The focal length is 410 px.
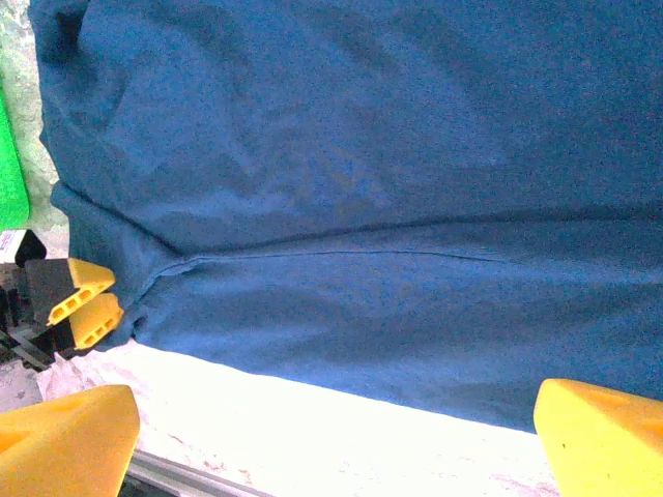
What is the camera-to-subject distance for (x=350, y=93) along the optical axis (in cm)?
22.1

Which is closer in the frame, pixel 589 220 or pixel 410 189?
pixel 589 220

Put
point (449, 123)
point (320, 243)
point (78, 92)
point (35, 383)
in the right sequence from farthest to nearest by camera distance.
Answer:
point (35, 383) > point (78, 92) > point (320, 243) > point (449, 123)

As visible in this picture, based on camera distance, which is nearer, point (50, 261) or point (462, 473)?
point (462, 473)

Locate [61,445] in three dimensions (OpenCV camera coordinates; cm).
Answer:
(-4.7, 3.4, 7.0)

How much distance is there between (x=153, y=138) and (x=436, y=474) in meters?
0.313

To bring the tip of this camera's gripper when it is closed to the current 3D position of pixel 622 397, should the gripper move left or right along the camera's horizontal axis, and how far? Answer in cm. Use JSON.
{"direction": "right", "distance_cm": 5.7}

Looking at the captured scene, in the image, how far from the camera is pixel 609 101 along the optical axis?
159 mm

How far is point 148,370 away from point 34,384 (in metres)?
0.432

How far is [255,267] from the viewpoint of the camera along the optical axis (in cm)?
29.3

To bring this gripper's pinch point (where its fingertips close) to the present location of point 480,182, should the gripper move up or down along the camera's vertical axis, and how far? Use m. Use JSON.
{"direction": "up", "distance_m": 0.067}

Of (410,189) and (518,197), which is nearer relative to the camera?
(518,197)

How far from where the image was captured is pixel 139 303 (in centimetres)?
37.2

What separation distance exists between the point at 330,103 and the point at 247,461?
31.4 centimetres

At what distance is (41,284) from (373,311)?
284 mm

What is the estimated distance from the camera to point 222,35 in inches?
10.14

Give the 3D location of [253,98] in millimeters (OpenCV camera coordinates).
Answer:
(-51, -96, 259)

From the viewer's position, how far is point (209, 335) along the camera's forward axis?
33.2 cm

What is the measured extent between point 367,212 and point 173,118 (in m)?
0.173

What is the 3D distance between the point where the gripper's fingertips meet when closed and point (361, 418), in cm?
19.7

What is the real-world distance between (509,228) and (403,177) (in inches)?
2.35

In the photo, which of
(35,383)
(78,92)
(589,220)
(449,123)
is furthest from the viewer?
(35,383)

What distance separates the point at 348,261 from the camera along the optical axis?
24.7 cm

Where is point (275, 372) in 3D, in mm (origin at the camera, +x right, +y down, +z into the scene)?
(-44, 93, 305)

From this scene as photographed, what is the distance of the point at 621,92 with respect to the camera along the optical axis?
0.156m

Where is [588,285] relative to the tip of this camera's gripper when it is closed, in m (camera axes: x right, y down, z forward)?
(0.112, -0.019, 0.083)

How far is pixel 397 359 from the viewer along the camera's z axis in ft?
0.775
